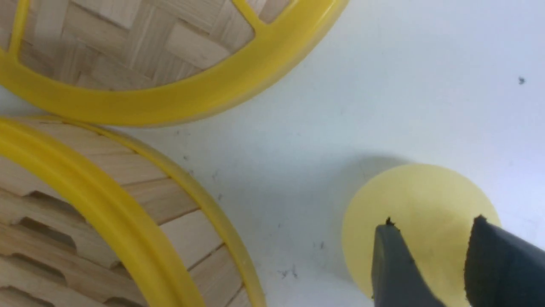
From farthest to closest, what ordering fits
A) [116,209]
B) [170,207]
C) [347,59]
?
[347,59], [170,207], [116,209]

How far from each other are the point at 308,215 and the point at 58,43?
13.8 centimetres

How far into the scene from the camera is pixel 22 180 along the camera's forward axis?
0.17 meters

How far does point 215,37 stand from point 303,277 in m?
0.11

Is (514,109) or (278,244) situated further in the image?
(278,244)

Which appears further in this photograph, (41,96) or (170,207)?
(41,96)

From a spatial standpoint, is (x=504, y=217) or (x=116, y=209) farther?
(x=504, y=217)

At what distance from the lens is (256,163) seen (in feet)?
0.59

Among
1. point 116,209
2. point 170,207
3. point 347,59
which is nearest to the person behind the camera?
point 116,209

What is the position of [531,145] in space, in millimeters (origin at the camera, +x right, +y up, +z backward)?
(100, 6, -155)

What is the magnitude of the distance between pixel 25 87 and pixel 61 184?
8.6 cm

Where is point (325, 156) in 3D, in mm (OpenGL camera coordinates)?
(20, 2, -174)

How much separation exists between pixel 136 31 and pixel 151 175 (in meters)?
0.06

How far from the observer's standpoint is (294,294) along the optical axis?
17.9cm

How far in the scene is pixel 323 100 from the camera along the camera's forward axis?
0.17 m

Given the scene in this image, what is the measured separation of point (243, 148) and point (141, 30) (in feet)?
0.22

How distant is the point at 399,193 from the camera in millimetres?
135

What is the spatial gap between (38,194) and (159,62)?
0.08m

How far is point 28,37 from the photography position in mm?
178

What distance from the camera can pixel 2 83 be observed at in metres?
0.18

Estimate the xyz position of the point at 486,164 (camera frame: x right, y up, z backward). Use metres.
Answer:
(0.084, -0.002, -0.159)

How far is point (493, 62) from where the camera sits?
0.527 ft

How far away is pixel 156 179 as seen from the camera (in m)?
0.16
